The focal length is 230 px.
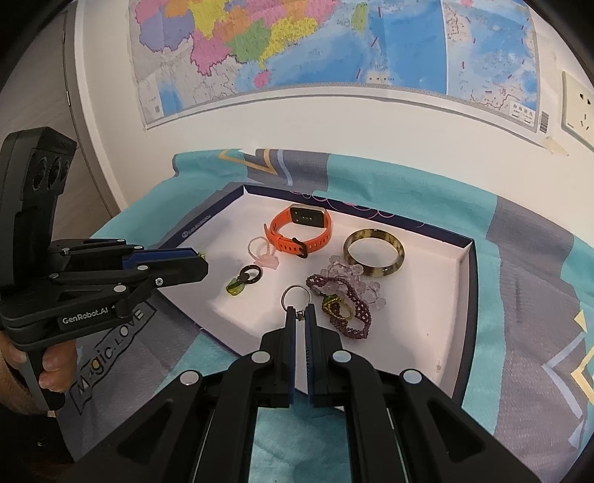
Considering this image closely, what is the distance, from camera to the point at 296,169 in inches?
14.02

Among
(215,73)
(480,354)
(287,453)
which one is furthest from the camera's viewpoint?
(215,73)

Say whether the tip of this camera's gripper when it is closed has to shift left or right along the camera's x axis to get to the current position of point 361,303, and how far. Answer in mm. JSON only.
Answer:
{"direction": "right", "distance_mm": 48}

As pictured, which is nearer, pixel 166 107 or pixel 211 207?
pixel 211 207

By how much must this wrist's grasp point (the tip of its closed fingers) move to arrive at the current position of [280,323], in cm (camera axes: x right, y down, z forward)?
(-1.6, 1.7, 5.0)

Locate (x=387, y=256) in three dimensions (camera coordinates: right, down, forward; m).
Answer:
(0.089, -0.001, 0.217)

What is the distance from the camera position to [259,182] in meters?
0.406

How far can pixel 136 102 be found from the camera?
18.40 inches

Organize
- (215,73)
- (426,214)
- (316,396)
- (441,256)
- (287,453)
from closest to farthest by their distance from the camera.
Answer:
(316,396) < (287,453) < (441,256) < (426,214) < (215,73)

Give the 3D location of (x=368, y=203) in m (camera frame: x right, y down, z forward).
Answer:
(0.103, -0.077, 0.313)

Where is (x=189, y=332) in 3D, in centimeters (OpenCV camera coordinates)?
(-9.7, 6.7, 17.9)

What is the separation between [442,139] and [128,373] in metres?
0.439

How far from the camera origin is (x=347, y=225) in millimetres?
250

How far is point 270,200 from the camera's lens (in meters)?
0.295

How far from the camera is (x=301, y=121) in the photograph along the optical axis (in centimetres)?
31.4

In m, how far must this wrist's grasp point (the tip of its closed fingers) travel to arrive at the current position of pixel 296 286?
0.075

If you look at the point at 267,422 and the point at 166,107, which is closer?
the point at 267,422

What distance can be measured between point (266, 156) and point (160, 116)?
0.399 meters

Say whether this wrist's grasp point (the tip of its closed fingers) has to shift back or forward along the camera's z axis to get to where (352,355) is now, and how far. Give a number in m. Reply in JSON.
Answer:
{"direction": "back", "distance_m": 0.051}

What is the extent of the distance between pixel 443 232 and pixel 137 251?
271 millimetres

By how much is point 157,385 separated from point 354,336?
0.167 metres

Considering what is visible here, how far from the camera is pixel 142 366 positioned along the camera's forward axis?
15.3cm

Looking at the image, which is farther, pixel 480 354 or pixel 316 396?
pixel 480 354

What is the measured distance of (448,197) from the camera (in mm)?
249

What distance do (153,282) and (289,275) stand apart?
0.413 feet

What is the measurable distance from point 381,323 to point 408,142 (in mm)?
239

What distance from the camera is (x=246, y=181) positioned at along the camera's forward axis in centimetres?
41.4
